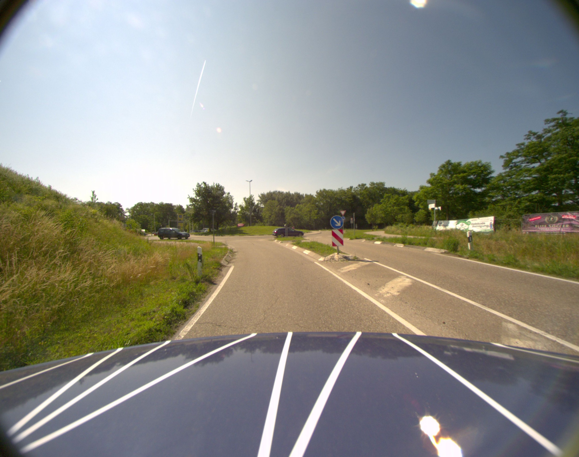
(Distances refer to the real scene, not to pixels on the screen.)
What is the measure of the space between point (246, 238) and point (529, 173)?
4741 centimetres

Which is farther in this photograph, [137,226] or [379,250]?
[137,226]

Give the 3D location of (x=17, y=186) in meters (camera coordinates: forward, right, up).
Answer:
(8.49, -11.43, 1.86)

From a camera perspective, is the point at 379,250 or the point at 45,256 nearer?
the point at 45,256

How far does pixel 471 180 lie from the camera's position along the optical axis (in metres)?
22.1

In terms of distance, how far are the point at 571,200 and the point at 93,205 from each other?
220 feet

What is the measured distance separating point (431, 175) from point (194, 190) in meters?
36.8

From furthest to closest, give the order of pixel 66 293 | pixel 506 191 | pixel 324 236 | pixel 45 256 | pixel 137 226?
pixel 506 191 > pixel 324 236 > pixel 137 226 > pixel 45 256 > pixel 66 293

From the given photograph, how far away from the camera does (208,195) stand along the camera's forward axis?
124 feet

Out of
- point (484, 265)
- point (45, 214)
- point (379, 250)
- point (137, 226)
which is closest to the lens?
point (484, 265)

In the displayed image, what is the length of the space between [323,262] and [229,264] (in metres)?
4.46

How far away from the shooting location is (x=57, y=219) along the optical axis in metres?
8.11

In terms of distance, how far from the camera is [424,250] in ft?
36.1

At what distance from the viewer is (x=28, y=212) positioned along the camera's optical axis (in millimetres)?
6862

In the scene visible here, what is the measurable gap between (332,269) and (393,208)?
2799 cm

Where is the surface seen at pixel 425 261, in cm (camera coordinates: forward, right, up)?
(852, 564, -127)

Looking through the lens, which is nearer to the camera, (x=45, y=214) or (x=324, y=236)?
(x=45, y=214)

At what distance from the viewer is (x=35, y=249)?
5.43m

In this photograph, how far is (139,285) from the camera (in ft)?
20.4

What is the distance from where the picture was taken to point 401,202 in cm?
3248

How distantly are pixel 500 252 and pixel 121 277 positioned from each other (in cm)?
1538

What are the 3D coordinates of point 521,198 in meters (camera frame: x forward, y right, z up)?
(34.24, 38.81, 5.45)

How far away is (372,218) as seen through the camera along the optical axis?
52.2 m
